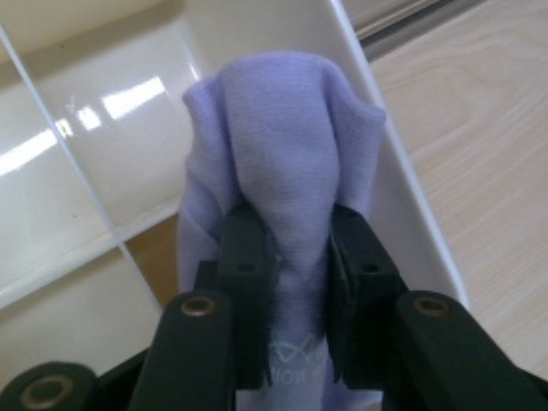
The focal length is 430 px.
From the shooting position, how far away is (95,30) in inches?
5.44

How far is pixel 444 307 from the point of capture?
0.073 meters

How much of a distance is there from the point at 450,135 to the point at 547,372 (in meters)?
0.130

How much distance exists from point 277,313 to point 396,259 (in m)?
0.028

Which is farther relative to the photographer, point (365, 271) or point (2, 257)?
point (2, 257)

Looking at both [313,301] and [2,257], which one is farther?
[2,257]

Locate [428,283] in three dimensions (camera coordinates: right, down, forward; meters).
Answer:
(0.035, 0.018, 0.101)

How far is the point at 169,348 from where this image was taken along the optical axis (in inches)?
2.38

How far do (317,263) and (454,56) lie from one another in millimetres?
148

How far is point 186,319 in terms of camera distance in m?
0.067

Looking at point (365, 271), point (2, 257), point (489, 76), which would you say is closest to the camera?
point (365, 271)

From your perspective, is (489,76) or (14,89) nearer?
(14,89)

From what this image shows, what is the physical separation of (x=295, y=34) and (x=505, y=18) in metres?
0.170

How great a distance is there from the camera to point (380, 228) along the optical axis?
88mm

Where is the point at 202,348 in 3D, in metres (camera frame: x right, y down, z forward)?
(-0.010, 0.021, 0.061)

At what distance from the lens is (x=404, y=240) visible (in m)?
0.101

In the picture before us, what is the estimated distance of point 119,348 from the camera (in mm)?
142

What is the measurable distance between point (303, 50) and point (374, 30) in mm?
112

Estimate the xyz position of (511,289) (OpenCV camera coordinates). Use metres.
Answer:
(0.112, 0.040, 0.209)

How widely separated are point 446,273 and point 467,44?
5.70 inches

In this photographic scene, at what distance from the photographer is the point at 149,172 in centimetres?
14.6

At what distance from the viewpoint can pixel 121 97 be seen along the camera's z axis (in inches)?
5.58

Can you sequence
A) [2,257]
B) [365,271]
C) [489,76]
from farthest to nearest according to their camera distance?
[489,76] → [2,257] → [365,271]
